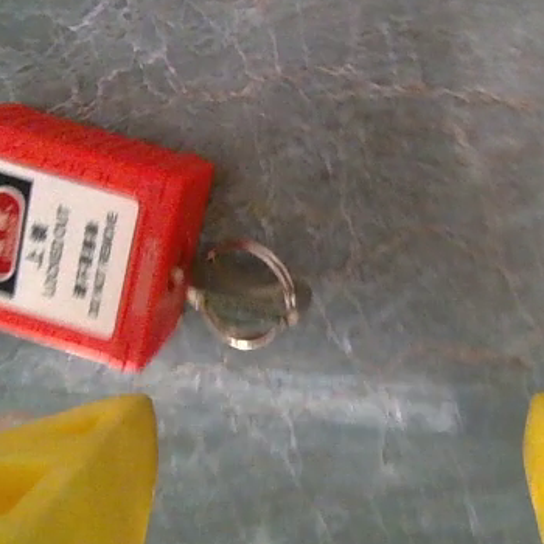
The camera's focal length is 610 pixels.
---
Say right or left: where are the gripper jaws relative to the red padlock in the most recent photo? Right.
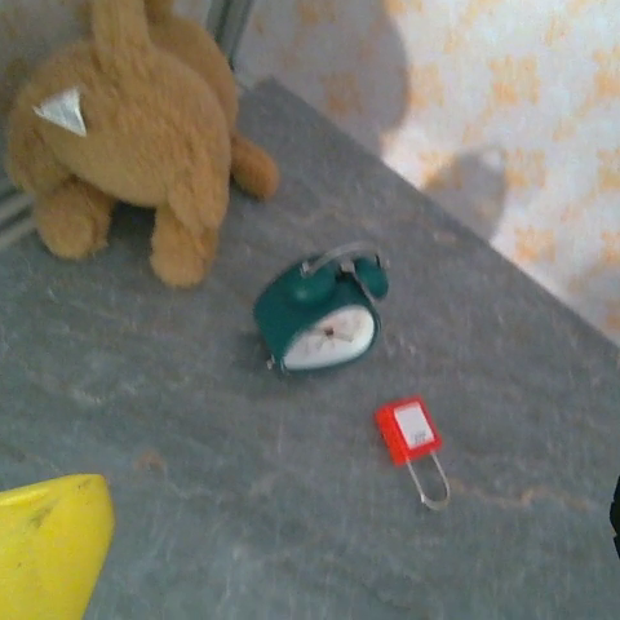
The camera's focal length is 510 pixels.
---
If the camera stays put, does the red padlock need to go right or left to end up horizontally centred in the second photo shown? Left.
